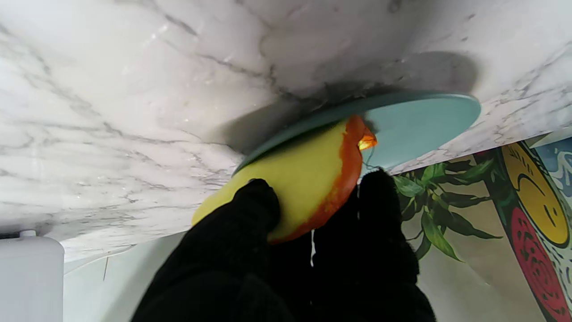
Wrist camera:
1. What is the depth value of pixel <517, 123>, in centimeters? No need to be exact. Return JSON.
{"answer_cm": 30}
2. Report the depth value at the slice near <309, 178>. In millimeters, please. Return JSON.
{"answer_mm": 110}
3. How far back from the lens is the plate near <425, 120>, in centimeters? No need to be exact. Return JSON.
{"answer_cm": 16}
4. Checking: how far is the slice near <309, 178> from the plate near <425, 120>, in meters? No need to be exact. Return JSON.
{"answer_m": 0.10}
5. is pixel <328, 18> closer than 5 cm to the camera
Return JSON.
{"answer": false}
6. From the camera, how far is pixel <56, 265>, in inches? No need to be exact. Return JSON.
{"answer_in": 9}
